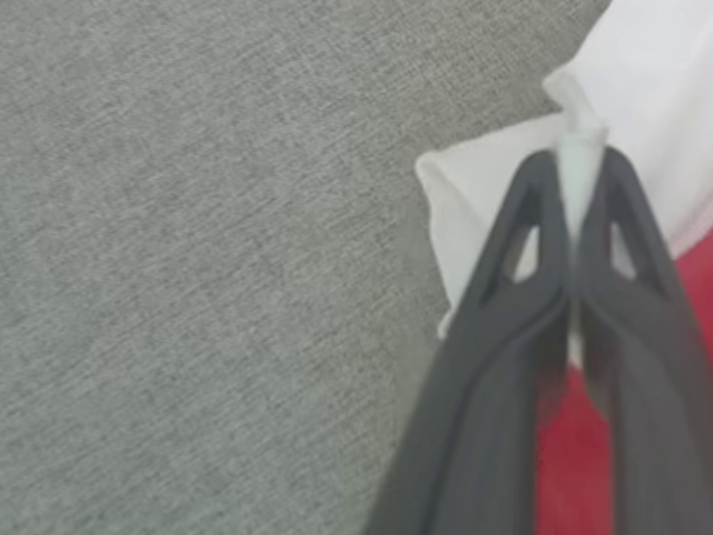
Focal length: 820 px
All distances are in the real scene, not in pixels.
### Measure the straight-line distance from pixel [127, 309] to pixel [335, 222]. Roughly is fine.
5 cm

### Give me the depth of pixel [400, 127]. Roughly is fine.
19 cm

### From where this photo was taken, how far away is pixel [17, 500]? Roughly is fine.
20 cm

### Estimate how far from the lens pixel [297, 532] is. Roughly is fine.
19 cm

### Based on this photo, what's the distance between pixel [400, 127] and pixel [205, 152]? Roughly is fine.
5 cm

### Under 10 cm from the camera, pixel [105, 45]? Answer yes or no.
No

